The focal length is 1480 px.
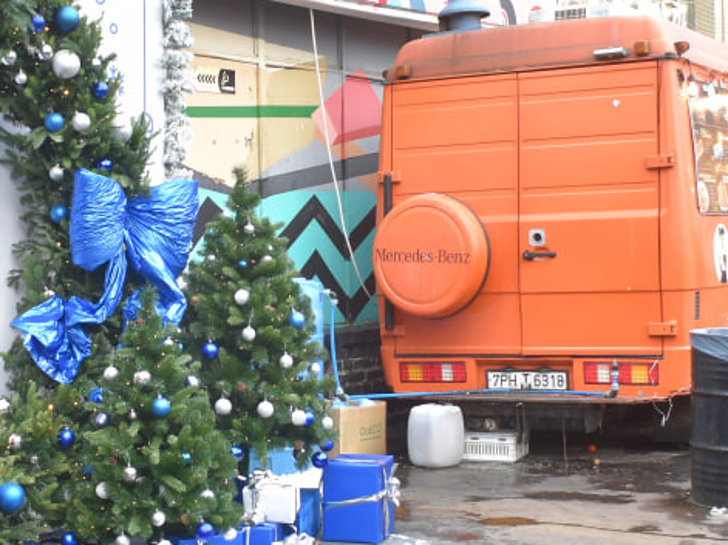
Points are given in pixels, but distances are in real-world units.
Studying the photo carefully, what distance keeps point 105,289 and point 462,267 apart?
3.56 metres

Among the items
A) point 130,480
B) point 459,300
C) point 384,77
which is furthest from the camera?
point 384,77

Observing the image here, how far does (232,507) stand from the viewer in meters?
7.11

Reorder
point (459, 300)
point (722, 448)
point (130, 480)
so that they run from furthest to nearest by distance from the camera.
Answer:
point (459, 300) > point (722, 448) > point (130, 480)

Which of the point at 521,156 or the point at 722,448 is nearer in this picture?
the point at 722,448

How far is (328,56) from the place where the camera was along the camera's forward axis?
492 inches

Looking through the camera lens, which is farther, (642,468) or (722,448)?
(642,468)

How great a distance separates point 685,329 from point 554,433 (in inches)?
82.7

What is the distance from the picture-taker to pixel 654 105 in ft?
32.7

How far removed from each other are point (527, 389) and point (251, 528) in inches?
146

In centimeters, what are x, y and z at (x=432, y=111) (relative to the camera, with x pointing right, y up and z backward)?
(49, 117, -1075)

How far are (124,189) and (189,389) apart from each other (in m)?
1.04

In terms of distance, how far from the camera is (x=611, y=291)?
397 inches

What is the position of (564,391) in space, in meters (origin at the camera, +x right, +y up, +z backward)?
(1.39, -0.83, -10.29)

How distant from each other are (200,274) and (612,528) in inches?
105

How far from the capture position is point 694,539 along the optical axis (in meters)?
7.88

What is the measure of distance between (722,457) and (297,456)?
256 cm

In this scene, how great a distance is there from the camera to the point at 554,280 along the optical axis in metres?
10.3

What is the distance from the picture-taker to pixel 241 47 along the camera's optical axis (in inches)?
449

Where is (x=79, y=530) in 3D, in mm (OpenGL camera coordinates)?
(-1321, -1199, -6818)

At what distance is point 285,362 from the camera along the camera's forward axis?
7.78 metres

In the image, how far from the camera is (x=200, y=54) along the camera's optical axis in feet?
36.0

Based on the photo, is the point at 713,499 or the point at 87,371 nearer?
the point at 87,371
